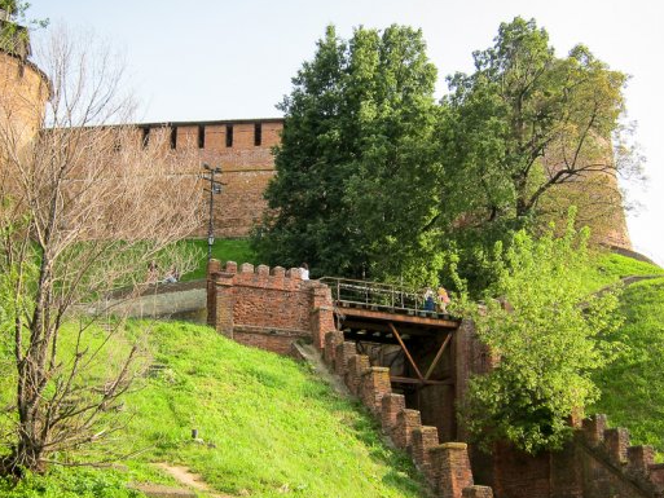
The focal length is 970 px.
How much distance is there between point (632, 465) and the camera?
66.0 ft

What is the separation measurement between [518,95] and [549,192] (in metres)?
3.36

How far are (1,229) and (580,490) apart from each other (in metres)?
13.9

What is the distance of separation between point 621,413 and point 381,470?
7.68m

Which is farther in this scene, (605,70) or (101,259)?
(605,70)

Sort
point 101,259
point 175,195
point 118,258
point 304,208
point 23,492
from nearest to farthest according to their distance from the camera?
point 23,492, point 101,259, point 118,258, point 175,195, point 304,208

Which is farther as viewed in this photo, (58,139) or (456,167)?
(456,167)

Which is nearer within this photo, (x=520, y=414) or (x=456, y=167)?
(x=520, y=414)

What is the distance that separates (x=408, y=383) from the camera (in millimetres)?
25745

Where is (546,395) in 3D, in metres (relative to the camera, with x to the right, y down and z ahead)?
(4.66, 3.18, 21.25)

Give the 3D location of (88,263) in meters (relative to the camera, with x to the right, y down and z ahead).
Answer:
(-3.43, 0.20, 13.66)

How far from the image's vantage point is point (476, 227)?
2983cm

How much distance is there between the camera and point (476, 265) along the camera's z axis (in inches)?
1142

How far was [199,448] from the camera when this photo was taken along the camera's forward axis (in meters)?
16.5

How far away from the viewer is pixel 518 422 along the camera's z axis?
2158 cm

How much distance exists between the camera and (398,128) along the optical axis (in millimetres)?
31838

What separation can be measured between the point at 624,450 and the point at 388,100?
16172 millimetres

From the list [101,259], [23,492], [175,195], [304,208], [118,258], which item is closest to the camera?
[23,492]

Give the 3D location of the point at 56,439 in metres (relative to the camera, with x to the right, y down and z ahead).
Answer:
(-3.69, 2.55, 12.97)

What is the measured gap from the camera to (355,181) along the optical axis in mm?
29852

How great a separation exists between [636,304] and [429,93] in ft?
34.0

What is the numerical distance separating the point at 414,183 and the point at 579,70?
6898mm

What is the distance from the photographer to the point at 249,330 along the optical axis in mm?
24740
